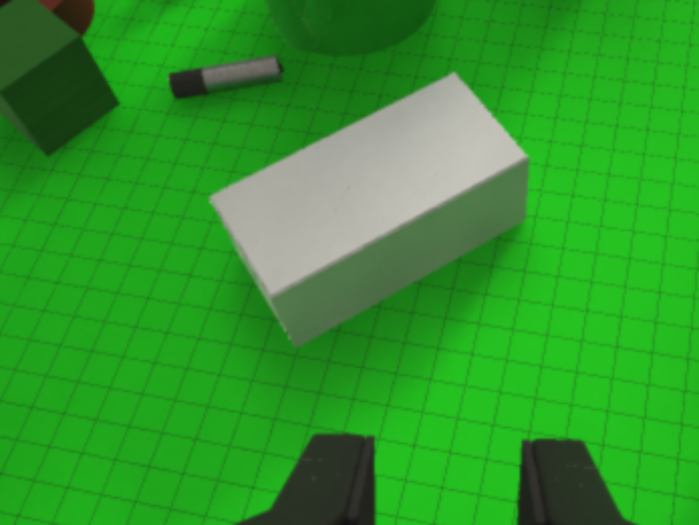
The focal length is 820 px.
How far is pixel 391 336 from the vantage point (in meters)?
0.283

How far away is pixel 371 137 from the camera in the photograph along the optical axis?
0.283 m

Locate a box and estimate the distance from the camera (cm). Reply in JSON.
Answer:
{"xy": [375, 206], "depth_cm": 26.8}

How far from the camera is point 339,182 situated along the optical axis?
0.276 metres

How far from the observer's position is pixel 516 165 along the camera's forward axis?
26.9 centimetres

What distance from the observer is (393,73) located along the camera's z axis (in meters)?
0.348

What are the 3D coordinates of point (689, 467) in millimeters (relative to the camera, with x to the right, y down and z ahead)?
(107, 64, 242)

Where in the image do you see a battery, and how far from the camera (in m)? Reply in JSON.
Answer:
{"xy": [226, 77], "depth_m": 0.347}

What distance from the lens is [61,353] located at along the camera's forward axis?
301 mm

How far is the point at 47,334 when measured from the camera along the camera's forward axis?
12.03 inches

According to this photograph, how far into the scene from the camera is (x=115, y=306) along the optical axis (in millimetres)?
307
